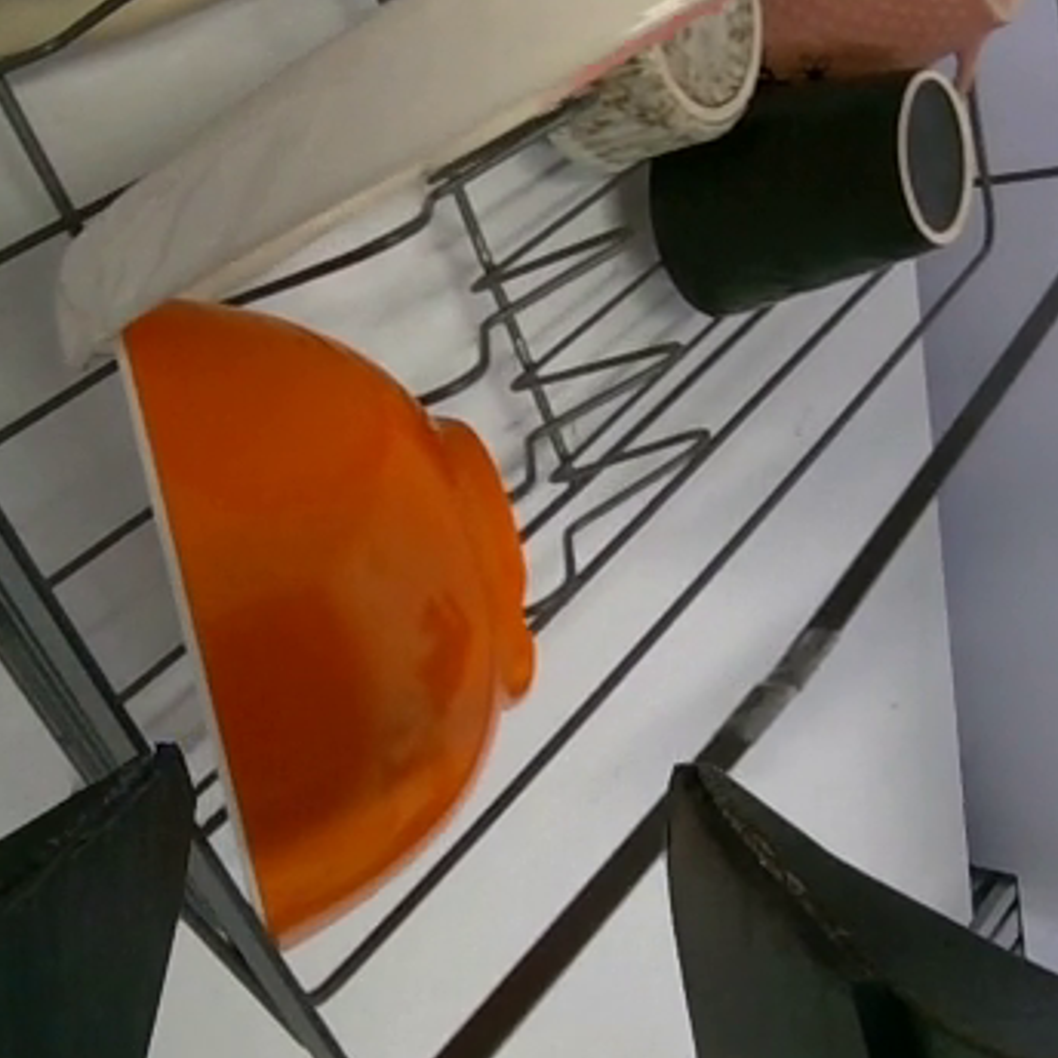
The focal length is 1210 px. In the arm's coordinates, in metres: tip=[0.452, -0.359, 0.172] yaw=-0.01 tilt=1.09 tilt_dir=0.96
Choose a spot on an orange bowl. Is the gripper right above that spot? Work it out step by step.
Orange bowl: pixel (324, 616)
Going straight down, the gripper lands at: (273, 752)
Gap right in the picture: about 0.007 m
Gap up in the picture: about 0.019 m
Picture right, in the arm's axes = (cos(yaw), sin(yaw)) = (cos(-0.01), sin(-0.01)) = (1.000, -0.010)
Picture up, in the arm's axes = (-sin(yaw), cos(yaw)) = (0.010, 1.000)
Move = gap right * picture right + gap up * picture up = 0.007 * (1.000, -0.010) + 0.019 * (0.010, 1.000) = (0.007, 0.019) m
Goal = tip + move = (0.452, -0.359) + (0.007, 0.019) = (0.459, -0.340) m
Length of the move = sqrt(0.007^2 + 0.019^2) = 0.02025 m
Lined up (within 0.02 m)? 0.02025 >= 0.02, so no
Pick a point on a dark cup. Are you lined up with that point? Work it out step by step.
Dark cup: pixel (816, 182)
Going straight down, the gripper lands at: (273, 752)
Gap right in the picture: about 0.222 m
Gap up in the picture: about 0.137 m
Picture right, in the arm's axes = (cos(yaw), sin(yaw)) = (cos(-0.01), sin(-0.01)) = (1.000, -0.010)
Picture up, in the arm's axes = (-sin(yaw), cos(yaw)) = (0.010, 1.000)
Move = gap right * picture right + gap up * picture up = 0.222 * (1.000, -0.010) + 0.137 * (0.010, 1.000) = (0.223, 0.135) m
Goal = tip + move = (0.452, -0.359) + (0.223, 0.135) = (0.675, -0.224) m
Length of the move = sqrt(0.223^2 + 0.135^2) = 0.261 m
Lined up (within 0.02 m)? 0.261 >= 0.02, so no
